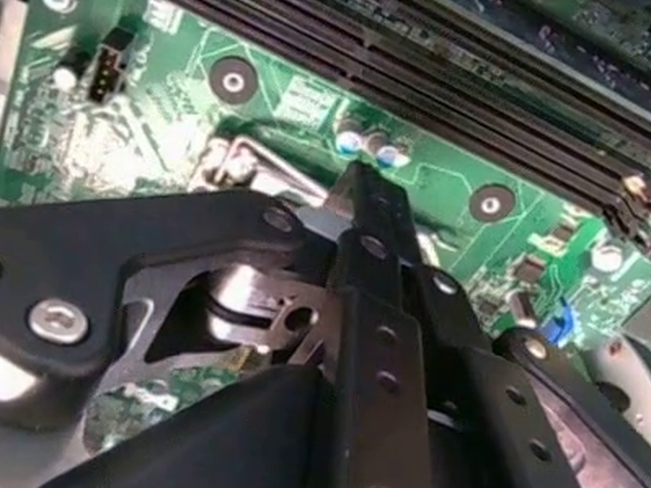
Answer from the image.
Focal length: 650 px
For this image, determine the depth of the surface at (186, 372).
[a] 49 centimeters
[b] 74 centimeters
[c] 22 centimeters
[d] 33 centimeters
[c] 22 centimeters
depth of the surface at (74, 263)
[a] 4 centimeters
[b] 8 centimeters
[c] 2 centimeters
[b] 8 centimeters
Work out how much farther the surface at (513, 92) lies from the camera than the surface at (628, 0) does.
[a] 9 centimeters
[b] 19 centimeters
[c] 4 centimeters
[c] 4 centimeters
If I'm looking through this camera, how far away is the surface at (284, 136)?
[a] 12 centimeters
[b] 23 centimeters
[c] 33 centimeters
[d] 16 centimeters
[d] 16 centimeters
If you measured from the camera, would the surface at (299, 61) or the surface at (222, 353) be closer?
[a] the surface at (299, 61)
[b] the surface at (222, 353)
[b] the surface at (222, 353)
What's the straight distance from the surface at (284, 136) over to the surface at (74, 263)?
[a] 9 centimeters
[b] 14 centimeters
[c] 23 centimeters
[a] 9 centimeters
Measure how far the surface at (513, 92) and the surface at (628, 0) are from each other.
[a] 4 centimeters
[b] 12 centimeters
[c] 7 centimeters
[a] 4 centimeters
